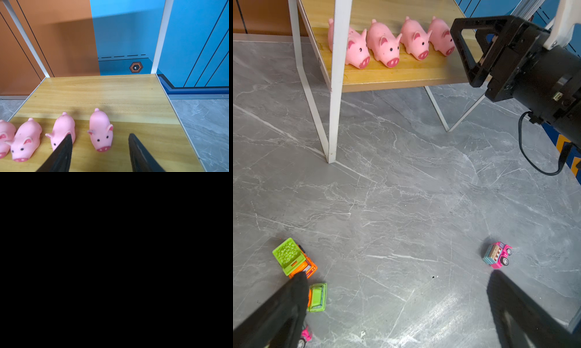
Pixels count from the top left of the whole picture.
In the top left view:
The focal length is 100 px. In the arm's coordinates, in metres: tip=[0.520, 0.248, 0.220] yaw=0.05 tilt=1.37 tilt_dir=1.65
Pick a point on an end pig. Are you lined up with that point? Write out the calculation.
End pig: at (101, 132)
Where the gripper would land, going straight down: (103, 151)
Gap right in the image ≈ 0.000 m
Gap up in the image ≈ 0.013 m
Image right, in the arm's axes = (cos(yaw), sin(yaw)) = (cos(0.05), sin(0.05)) = (0.999, 0.050)
Image up, in the arm's axes = (-sin(yaw), cos(yaw)) = (-0.050, 0.999)
Move = gap right * image right + gap up * image up = 0.000 * (0.999, 0.050) + 0.013 * (-0.050, 0.999) = (-0.001, 0.013) m
New position = tip + move = (0.520, 0.248) + (-0.001, 0.013) = (0.519, 0.261) m
Length of the move = sqrt((-0.001)^2 + 0.013^2) = 0.013 m
Lined up (within 0.02 m)? 0.013 < 0.02, so yes
